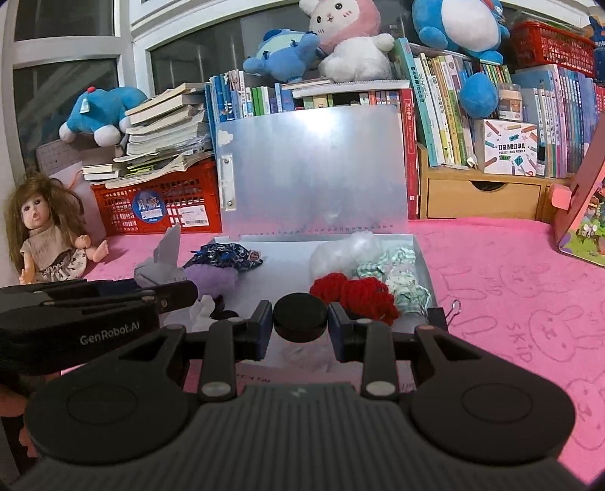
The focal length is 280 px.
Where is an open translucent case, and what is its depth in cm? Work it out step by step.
Pixel: (318, 166)
Edges: (221, 214), (406, 206)
Apparent size = √((406 - 221)² + (214 - 206)²) = 185 px
Physical size ≈ 31.5 cm
Depth = focal length × physical size / apparent size = 280 × 31.5 / 185 = 47.7 cm
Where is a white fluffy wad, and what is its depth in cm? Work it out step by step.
Pixel: (344, 253)
Edges: (309, 269), (383, 246)
Apparent size = √((383 - 309)² + (269 - 246)²) = 77 px
Physical size ≈ 8.7 cm
Depth = focal length × physical size / apparent size = 280 × 8.7 / 77 = 31.6 cm
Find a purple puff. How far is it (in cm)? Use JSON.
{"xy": [217, 281], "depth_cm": 30.0}
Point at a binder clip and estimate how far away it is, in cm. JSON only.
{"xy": [452, 310], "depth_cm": 26.6}
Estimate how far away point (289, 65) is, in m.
0.451
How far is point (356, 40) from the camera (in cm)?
43.1
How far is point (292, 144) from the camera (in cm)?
45.7
